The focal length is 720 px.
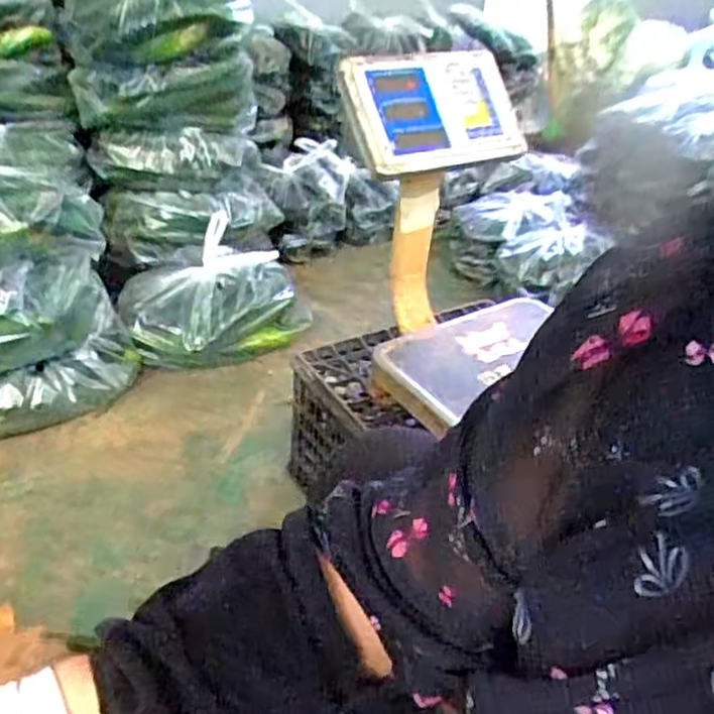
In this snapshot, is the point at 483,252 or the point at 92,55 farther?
the point at 483,252

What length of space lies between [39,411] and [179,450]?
0.239m

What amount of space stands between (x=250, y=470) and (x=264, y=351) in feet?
1.123

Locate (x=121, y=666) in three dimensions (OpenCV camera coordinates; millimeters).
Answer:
(-118, 155, 363)

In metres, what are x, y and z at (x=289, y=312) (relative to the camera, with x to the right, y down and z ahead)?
(-0.139, -0.093, 1.497)

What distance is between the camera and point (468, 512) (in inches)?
11.70

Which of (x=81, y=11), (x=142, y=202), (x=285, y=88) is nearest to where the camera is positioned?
(x=81, y=11)

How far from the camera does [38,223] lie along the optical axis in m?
1.136

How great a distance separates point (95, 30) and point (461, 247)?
93.4cm

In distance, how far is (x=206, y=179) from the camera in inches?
59.49

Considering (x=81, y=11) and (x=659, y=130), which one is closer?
(x=81, y=11)

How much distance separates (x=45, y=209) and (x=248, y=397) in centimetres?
48.7

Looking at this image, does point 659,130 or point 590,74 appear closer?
point 659,130

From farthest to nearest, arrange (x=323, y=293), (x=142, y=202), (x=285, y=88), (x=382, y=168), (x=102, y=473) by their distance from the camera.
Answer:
(x=285, y=88)
(x=323, y=293)
(x=142, y=202)
(x=102, y=473)
(x=382, y=168)

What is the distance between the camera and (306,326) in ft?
4.999

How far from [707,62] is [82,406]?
2.145 metres

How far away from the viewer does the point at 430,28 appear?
2.349 metres

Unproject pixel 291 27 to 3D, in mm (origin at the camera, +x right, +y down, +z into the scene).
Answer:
(-171, -867, 1905)

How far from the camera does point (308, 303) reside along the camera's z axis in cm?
159.3

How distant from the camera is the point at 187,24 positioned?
1381mm

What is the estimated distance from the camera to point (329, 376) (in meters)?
1.059

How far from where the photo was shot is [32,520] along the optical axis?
1.091 meters

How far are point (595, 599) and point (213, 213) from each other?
1.399 meters
